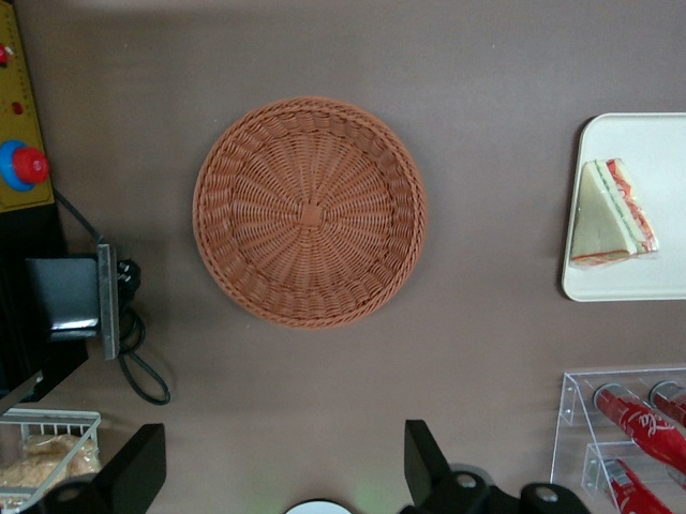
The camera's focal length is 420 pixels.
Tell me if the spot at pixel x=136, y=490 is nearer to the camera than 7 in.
Yes

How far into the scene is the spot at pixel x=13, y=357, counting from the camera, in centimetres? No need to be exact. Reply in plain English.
The spot at pixel x=13, y=357 has a depth from the camera of 47 cm.

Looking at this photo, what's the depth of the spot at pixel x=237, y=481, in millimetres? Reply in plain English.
The camera sees the spot at pixel x=237, y=481 at a depth of 683 mm.

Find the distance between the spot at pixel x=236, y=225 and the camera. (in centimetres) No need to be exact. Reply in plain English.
Seen from the camera, the spot at pixel x=236, y=225 lies at a depth of 56 cm.

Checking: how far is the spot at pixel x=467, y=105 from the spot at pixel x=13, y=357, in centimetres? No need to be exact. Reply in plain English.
Taking depth into account, the spot at pixel x=467, y=105 and the spot at pixel x=13, y=357 are 63 cm apart.

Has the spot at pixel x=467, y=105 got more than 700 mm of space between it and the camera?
No

